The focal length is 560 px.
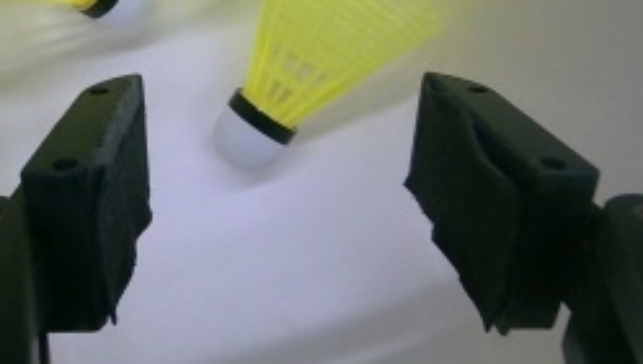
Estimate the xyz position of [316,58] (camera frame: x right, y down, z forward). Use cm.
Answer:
(-0.2, -4.0, 18.1)

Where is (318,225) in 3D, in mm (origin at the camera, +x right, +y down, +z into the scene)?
(-2, 17, 221)

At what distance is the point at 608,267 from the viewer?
7.6cm

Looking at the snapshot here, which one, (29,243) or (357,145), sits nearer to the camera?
(29,243)

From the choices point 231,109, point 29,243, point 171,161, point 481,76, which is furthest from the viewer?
point 481,76

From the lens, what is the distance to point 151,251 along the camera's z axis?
208mm

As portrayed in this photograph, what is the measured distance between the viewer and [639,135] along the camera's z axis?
0.254 meters

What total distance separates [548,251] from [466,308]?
0.513ft

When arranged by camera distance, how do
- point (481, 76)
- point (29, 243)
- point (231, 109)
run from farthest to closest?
1. point (481, 76)
2. point (231, 109)
3. point (29, 243)

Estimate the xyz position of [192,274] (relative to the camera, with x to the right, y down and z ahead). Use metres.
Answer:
(-0.049, 0.035, 0.211)

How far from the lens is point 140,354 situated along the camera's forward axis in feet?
0.684

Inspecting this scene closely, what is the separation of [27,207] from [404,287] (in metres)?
0.175

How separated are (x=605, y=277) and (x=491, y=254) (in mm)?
16

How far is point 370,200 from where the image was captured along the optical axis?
22.5cm

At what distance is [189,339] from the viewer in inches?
8.35

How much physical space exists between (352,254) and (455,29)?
10.1 centimetres

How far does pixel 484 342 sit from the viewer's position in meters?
0.237

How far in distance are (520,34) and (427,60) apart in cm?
4.2

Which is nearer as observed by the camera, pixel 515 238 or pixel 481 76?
pixel 515 238

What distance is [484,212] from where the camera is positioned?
3.58 inches

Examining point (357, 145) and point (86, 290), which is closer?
point (86, 290)

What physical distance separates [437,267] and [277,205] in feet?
0.223

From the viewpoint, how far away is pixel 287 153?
21.7cm
